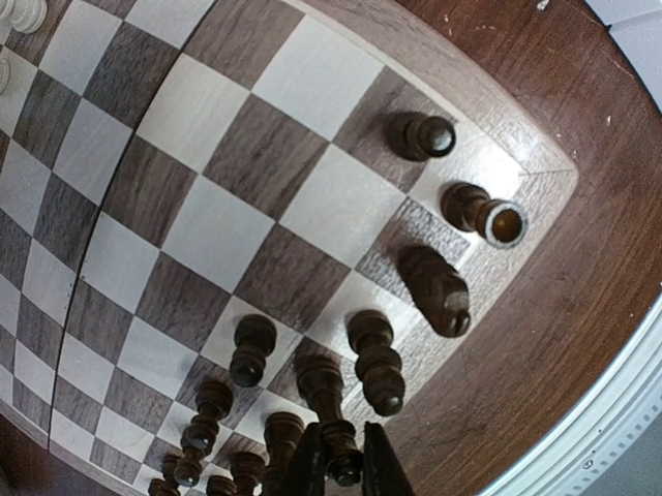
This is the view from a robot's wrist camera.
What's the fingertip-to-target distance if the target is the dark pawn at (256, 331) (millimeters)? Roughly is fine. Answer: 46 millimetres.
